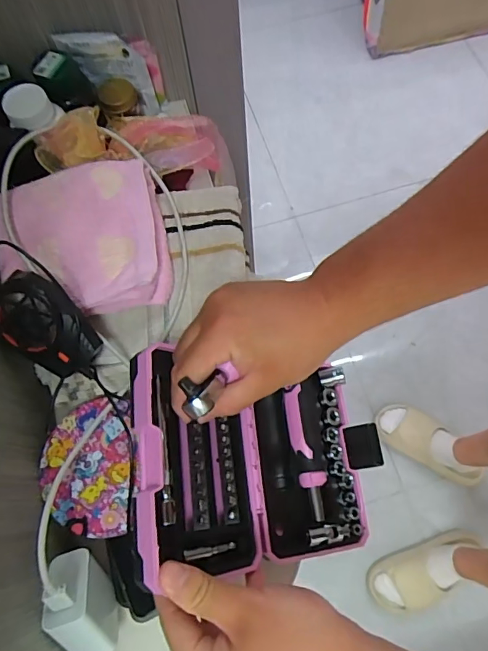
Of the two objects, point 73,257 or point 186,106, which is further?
point 186,106

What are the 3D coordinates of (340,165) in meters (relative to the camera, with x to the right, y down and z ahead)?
(0.304, -0.501, 1.422)

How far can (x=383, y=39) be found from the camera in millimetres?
1491

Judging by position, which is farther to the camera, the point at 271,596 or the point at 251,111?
the point at 251,111

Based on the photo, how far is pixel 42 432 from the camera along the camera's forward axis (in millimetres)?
367

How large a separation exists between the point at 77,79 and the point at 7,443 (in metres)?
0.344

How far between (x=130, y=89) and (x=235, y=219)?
0.202 meters

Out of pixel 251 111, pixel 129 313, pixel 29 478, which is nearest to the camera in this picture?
pixel 29 478

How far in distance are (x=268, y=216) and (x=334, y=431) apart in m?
1.048

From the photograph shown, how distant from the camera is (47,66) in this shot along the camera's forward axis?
428 millimetres

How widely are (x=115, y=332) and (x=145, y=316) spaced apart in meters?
0.028

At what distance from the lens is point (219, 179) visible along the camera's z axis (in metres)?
0.489

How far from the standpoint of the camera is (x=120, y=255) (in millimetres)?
367

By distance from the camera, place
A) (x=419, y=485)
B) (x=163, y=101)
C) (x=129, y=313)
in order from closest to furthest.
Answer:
(x=129, y=313) < (x=163, y=101) < (x=419, y=485)

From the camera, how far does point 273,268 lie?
1351mm

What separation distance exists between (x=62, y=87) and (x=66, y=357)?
26.7cm

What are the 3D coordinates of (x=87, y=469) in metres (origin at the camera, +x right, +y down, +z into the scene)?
(-0.117, 0.108, 0.344)

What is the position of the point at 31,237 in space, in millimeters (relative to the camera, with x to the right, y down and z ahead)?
(-165, -68, 363)

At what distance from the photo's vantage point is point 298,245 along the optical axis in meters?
1.369

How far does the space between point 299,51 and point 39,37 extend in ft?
4.696

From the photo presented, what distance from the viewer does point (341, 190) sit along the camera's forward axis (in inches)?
53.75

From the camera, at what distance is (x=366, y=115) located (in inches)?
59.54

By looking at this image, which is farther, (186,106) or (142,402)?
(186,106)
